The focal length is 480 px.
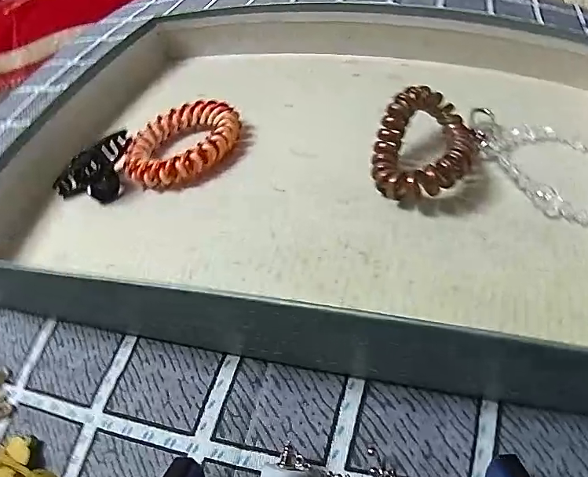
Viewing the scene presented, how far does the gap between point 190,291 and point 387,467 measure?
69 millimetres

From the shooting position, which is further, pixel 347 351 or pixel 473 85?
pixel 473 85

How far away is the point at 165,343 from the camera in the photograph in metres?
0.153

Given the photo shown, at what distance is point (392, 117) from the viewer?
0.185 metres

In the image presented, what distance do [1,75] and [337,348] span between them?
1476 millimetres

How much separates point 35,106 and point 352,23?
0.734 feet

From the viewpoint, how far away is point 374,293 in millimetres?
152

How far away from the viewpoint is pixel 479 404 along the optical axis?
0.404 ft

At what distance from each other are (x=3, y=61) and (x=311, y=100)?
133.4 cm

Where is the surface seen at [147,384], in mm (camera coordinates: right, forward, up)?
(-47, 143, -44)

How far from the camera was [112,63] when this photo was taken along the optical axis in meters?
0.263

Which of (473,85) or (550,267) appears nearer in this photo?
(550,267)

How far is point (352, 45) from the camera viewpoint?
0.272 metres

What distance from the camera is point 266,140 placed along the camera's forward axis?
218 mm

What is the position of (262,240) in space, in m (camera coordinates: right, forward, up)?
(-0.011, 0.174, -0.001)

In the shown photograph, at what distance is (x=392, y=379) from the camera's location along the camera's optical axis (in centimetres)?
12.8

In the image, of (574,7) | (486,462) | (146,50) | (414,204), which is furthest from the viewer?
(574,7)

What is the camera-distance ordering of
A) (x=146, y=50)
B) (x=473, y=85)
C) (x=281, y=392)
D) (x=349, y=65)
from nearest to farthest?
1. (x=281, y=392)
2. (x=473, y=85)
3. (x=349, y=65)
4. (x=146, y=50)

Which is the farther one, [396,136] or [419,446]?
[396,136]

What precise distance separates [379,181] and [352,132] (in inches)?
1.82

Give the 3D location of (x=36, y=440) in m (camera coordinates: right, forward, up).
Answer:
(-0.088, 0.134, -0.061)

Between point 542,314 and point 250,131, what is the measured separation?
0.496ft

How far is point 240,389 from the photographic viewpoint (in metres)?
0.137
